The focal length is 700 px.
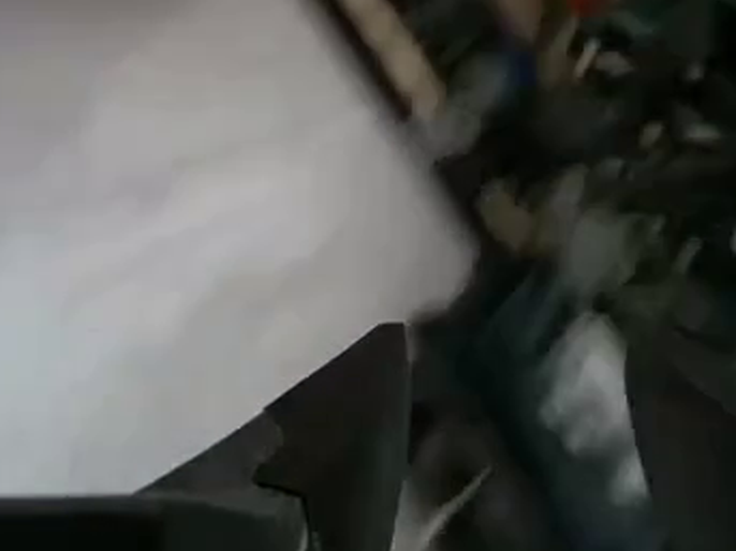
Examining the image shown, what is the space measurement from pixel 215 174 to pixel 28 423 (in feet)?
0.708

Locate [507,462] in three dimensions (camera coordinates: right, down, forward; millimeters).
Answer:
(90, 119, 443)

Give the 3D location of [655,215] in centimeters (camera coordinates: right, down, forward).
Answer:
(17.0, -3.5, 39.3)

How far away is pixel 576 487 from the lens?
1.487ft

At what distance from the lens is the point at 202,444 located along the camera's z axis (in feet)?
1.198

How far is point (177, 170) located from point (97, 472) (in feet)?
0.659

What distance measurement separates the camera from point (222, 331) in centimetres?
41.2

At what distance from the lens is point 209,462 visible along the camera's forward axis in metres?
0.068

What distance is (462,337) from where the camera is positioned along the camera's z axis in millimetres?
541

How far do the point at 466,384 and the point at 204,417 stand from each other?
18.6 cm

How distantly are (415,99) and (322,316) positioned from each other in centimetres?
40.3

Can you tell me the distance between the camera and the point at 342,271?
0.529 meters

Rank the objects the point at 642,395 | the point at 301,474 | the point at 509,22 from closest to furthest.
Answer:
1. the point at 301,474
2. the point at 642,395
3. the point at 509,22

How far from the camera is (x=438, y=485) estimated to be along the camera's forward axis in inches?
17.67

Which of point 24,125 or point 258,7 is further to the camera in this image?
point 258,7

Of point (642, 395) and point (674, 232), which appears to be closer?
point (642, 395)

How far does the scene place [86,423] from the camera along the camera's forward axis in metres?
0.324

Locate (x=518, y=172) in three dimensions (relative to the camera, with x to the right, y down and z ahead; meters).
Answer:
(0.154, -0.105, 0.695)

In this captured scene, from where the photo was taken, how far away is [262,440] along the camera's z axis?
0.234 ft

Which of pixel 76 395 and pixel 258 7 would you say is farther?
pixel 258 7

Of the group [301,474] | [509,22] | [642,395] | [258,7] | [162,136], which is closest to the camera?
[301,474]

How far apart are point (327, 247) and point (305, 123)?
5.23 inches

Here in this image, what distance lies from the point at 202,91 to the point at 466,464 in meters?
0.317
